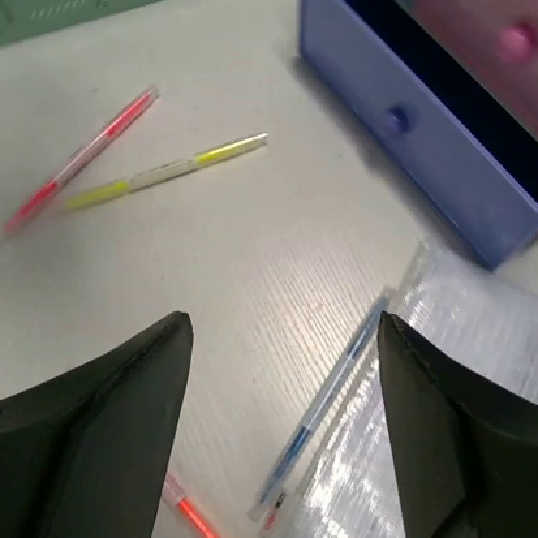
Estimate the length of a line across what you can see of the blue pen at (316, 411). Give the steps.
Actual size ≈ 15.4 cm
Opposite edges: (252, 519), (389, 290)
Size in the image = √((389 − 252)² + (519 − 290)²) = 267 px
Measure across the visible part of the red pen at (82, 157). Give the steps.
Actual size ≈ 14.4 cm
Opposite edges: (4, 234), (154, 88)
Size in the image = √((154 − 4)² + (234 − 88)²) = 209 px
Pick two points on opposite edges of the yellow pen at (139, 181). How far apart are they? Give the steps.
Actual size ≈ 14.5 cm
Opposite edges: (62, 207), (266, 139)
Size in the image = √((266 − 62)² + (207 − 139)²) = 215 px
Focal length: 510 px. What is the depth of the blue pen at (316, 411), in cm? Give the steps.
Depth = focal length × actual size ÷ size in the image = 510 × 15.4 ÷ 267 = 29.4 cm
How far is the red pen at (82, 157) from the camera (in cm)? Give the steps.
Depth = focal length × actual size ÷ size in the image = 510 × 14.4 ÷ 209 = 35.1 cm
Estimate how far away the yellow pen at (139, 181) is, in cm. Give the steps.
Depth = focal length × actual size ÷ size in the image = 510 × 14.5 ÷ 215 = 34.4 cm
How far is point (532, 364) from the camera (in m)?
0.307
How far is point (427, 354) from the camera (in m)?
0.111
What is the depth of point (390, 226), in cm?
34.2
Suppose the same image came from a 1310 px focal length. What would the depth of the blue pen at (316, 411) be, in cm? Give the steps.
Depth = focal length × actual size ÷ size in the image = 1310 × 15.4 ÷ 267 = 75.6 cm
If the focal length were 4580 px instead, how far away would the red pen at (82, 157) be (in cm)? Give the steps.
Depth = focal length × actual size ÷ size in the image = 4580 × 14.4 ÷ 209 = 315.6 cm
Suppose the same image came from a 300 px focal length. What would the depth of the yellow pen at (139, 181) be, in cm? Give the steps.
Depth = focal length × actual size ÷ size in the image = 300 × 14.5 ÷ 215 = 20.2 cm
